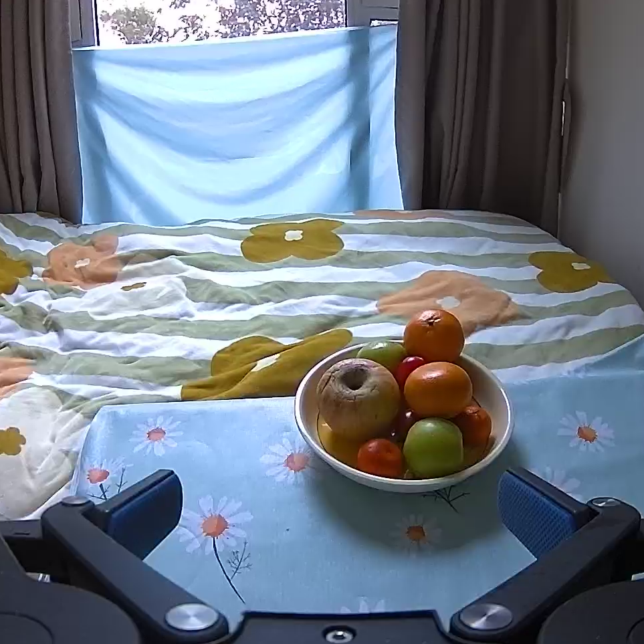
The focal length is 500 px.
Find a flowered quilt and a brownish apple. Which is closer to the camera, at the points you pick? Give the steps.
Flowered quilt: pixel (147, 312), depth: about 102.7 cm
Brownish apple: pixel (358, 399), depth: about 41.7 cm
Comparison: 41.7 < 102.7
Closer to the camera: brownish apple
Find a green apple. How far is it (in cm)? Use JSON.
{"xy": [435, 447], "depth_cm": 38.8}
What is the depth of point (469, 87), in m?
1.371
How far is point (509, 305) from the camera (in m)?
1.010
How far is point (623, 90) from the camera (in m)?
1.065
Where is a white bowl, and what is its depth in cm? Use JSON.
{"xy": [501, 412], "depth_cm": 45.0}
